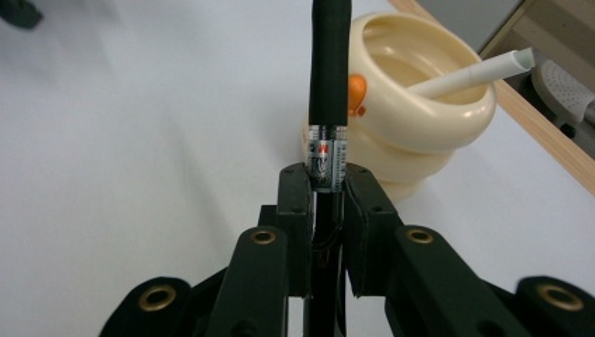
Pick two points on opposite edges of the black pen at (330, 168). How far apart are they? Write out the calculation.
Real size: about 1.2 cm
Opposite edges: (306, 168), (344, 168)
Apparent size = 344 - 306 = 38 px
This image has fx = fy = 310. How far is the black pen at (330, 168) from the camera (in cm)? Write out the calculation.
Distance = focal length * real size / apparent size = 310 * 1.2 / 38 = 9.8 cm
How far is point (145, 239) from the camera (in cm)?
18.0
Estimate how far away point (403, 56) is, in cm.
21.7
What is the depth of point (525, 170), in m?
0.293
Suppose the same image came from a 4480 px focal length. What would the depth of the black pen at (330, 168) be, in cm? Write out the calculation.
Distance = focal length * real size / apparent size = 4480 * 1.2 / 38 = 141.5 cm
